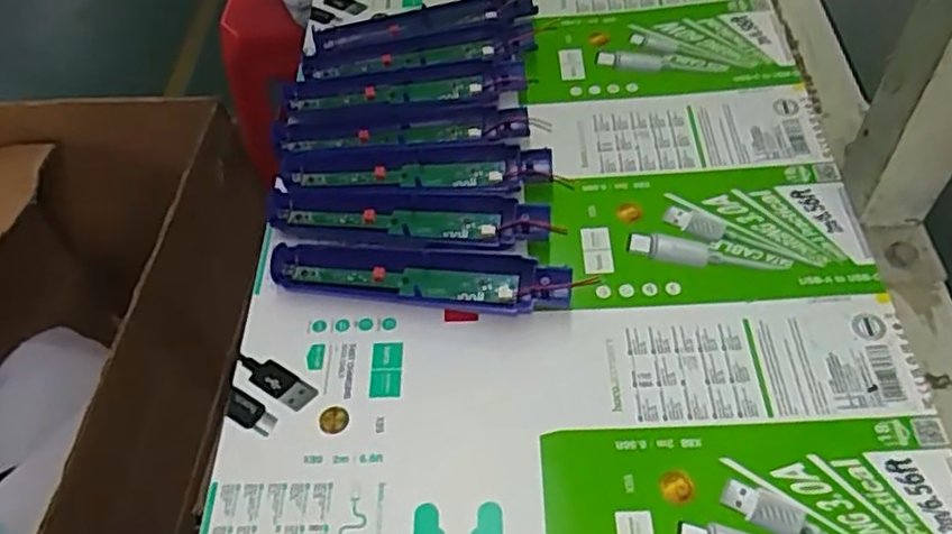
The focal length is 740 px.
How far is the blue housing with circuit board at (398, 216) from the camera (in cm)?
45.6
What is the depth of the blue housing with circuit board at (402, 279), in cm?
43.2
